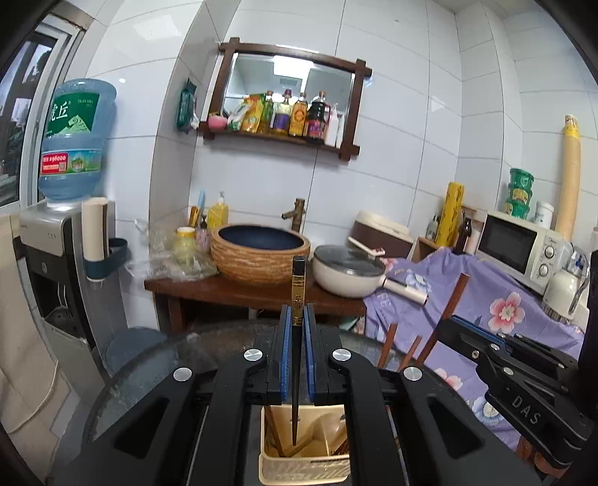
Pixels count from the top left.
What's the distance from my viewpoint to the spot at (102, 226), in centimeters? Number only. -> 45.7
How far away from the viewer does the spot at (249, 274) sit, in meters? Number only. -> 0.742
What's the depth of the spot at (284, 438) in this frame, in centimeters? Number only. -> 22.0
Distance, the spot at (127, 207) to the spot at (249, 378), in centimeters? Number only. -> 83.3
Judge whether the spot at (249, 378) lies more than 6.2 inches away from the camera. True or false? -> False
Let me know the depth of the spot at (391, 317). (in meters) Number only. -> 0.768
